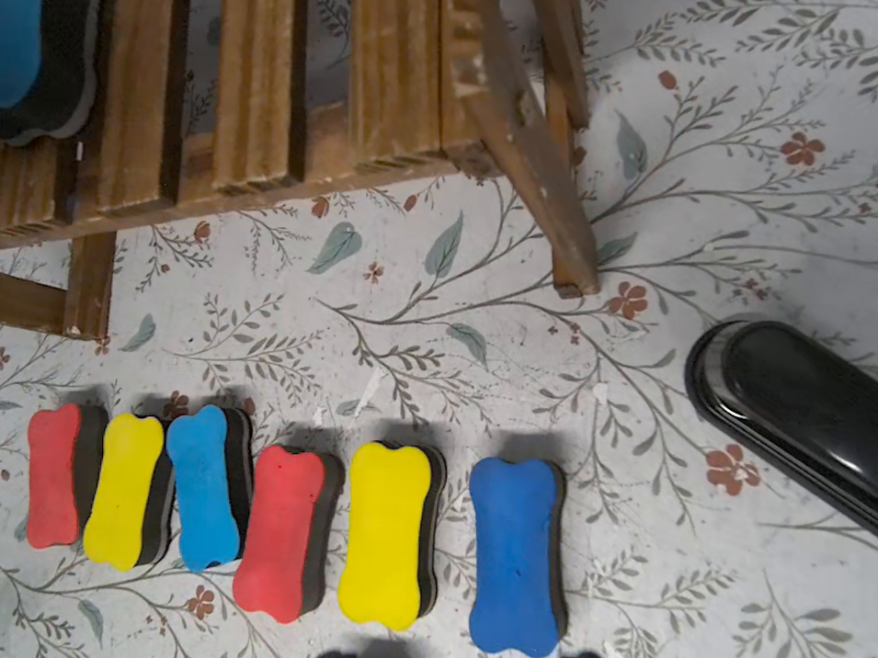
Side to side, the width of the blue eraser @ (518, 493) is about 3.2 centimeters.
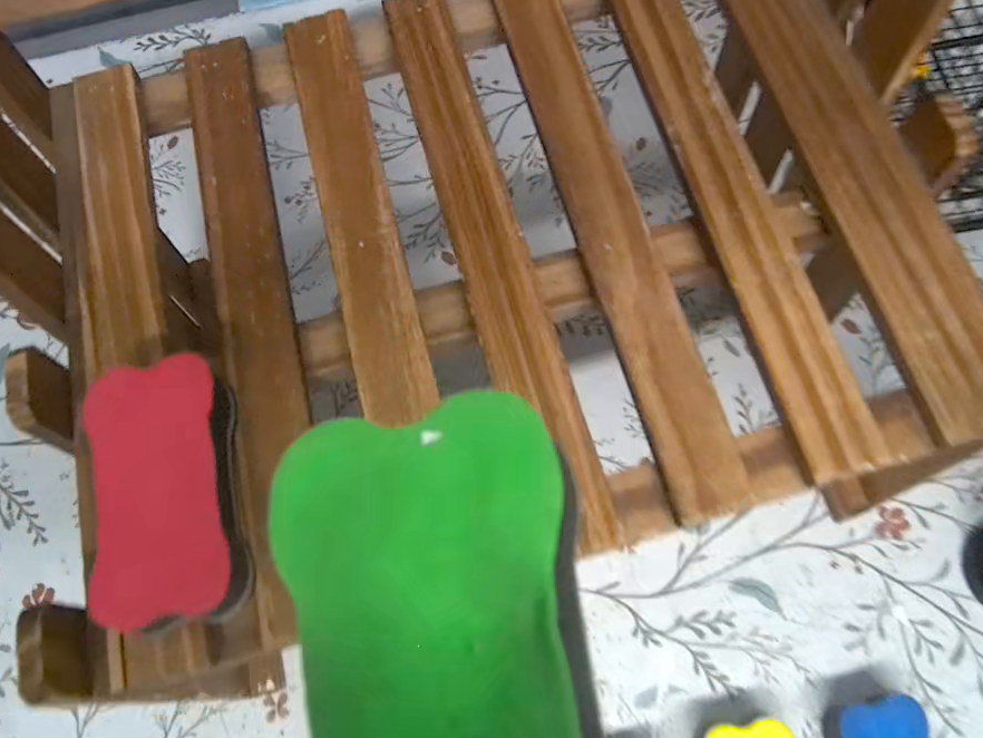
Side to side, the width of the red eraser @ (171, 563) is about 3.8 centimeters.
